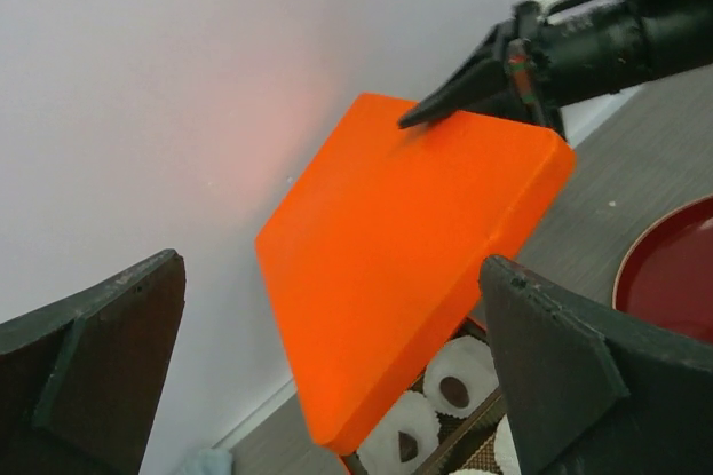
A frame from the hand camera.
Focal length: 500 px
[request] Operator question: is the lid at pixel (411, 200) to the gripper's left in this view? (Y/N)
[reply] N
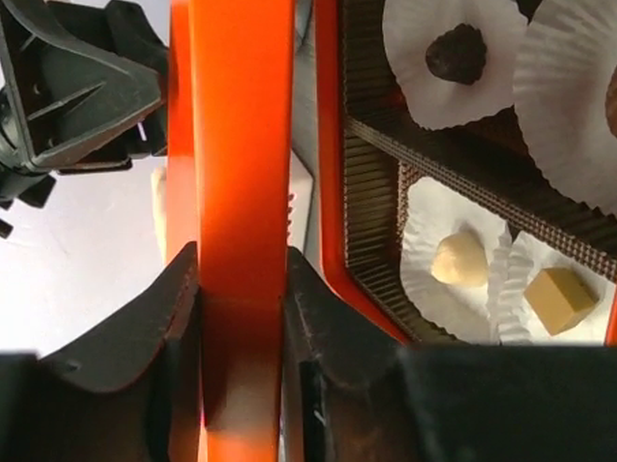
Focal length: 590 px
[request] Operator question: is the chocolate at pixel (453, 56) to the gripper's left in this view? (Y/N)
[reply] N
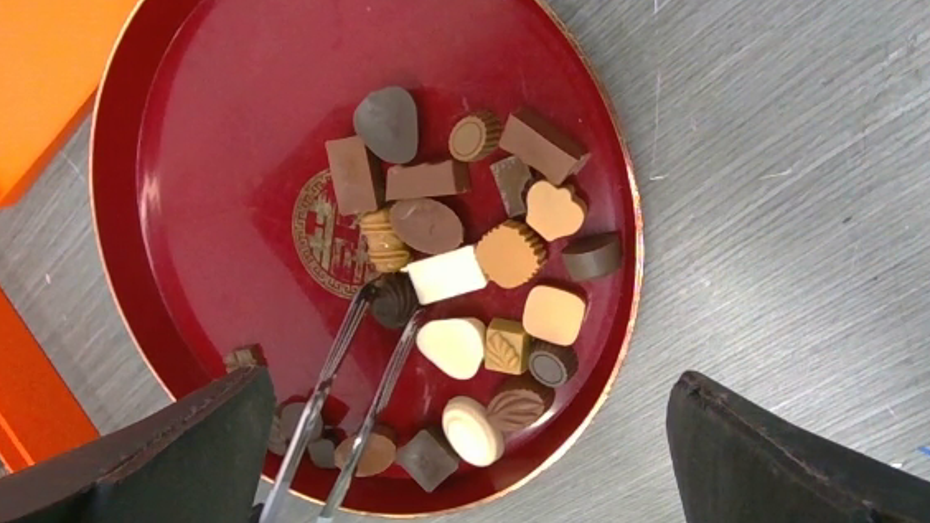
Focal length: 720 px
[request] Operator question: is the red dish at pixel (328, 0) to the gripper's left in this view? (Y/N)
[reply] Y
